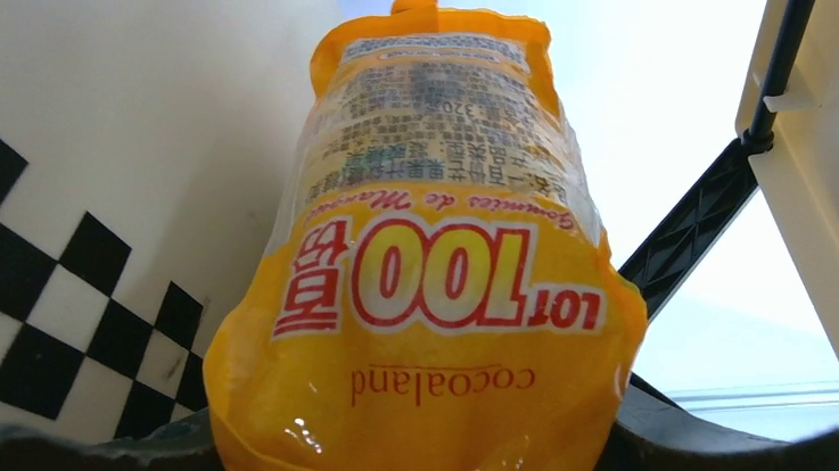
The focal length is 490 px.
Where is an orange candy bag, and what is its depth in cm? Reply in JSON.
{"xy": [421, 355], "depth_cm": 7.1}
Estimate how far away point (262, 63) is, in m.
0.16
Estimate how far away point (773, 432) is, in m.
0.72
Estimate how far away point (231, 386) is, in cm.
7.2
